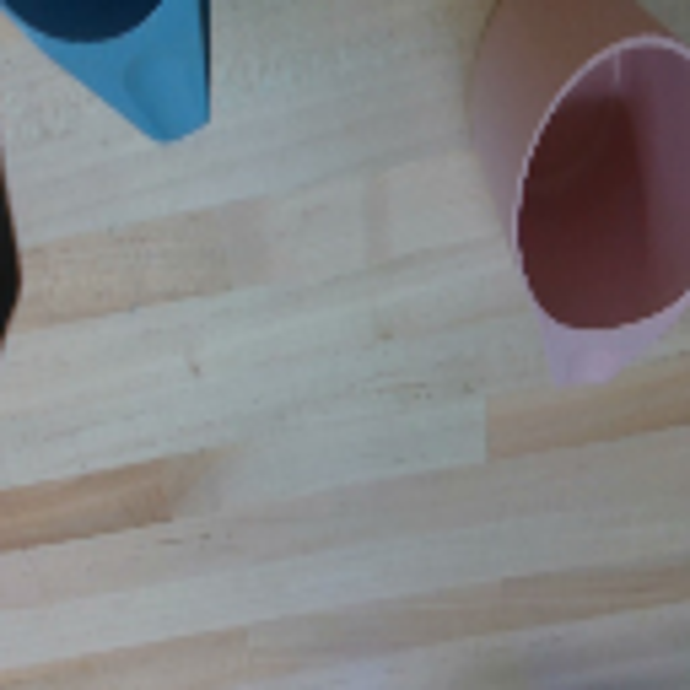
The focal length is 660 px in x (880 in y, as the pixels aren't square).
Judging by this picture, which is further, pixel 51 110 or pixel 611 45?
pixel 51 110

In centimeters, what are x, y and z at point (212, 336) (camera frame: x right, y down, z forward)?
(-7.3, -0.3, 36.5)

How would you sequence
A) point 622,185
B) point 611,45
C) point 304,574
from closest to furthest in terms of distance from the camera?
point 611,45
point 622,185
point 304,574

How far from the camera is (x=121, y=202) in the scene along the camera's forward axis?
336 mm

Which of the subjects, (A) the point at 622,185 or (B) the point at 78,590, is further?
(B) the point at 78,590

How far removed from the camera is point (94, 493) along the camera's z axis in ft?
1.32

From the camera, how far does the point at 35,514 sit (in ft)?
1.34

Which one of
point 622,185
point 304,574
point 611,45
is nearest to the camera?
point 611,45

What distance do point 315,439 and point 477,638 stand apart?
0.16 metres

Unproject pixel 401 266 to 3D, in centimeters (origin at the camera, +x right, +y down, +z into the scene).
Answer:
(2.9, -3.0, 35.0)

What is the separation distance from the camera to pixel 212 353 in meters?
0.37

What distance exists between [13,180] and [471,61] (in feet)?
0.74

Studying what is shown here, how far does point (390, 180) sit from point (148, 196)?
0.12 meters

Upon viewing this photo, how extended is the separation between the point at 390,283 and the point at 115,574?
0.23m

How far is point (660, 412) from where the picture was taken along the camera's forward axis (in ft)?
1.26

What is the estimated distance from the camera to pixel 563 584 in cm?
43.3

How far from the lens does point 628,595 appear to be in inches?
17.23

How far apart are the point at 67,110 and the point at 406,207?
6.58 inches

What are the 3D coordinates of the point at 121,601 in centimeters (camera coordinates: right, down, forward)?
(-14.6, 12.5, 43.6)

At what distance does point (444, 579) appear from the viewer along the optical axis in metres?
0.43

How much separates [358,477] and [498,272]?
0.12m

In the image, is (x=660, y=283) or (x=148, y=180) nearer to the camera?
(x=660, y=283)

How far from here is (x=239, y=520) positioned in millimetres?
412
